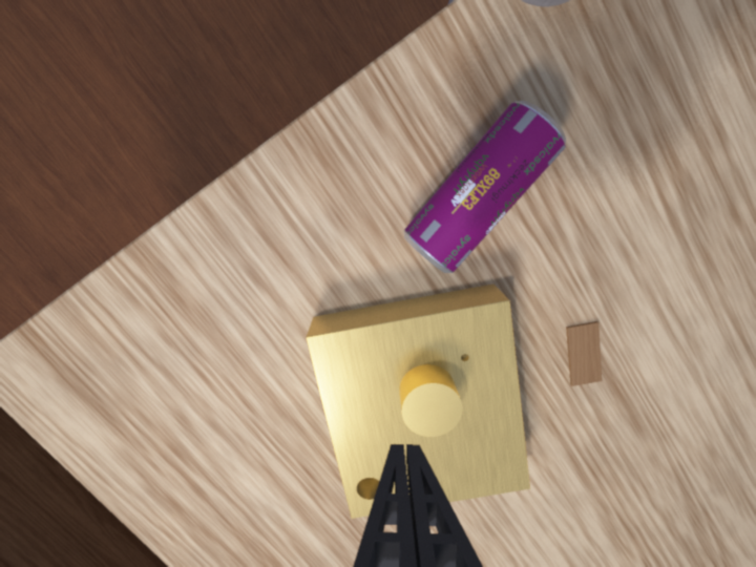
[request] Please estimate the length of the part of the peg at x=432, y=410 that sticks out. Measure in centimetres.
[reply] ~3 cm
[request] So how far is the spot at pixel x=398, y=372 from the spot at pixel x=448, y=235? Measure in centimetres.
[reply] ~12 cm
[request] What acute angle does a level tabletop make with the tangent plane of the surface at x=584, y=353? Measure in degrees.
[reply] ~0°
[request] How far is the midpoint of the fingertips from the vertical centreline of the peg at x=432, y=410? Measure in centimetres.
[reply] ~10 cm
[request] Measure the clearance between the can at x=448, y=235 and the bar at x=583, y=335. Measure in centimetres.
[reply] ~13 cm
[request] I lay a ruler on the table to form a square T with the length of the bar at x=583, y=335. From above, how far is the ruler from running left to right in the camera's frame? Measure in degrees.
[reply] ~7°
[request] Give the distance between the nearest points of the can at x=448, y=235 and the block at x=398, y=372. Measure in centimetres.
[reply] ~3 cm
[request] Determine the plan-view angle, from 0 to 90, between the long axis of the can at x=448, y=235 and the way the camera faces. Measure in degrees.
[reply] ~43°
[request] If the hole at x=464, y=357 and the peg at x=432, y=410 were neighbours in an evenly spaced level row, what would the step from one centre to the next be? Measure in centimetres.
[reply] ~4 cm
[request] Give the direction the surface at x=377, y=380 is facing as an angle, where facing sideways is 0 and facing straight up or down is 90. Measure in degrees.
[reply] ~90°
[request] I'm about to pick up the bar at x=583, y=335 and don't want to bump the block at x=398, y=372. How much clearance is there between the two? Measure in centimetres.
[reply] ~6 cm
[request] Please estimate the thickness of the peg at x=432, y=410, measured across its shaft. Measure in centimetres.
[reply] ~5 cm
